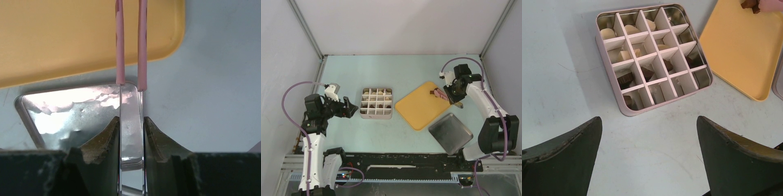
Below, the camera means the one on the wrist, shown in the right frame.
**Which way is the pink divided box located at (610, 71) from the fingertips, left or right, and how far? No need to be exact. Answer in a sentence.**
The left/right displacement of the pink divided box located at (610, 71) relative to the tool tip is 0.07 m to the left.

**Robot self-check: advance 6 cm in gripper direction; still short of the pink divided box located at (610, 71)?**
yes

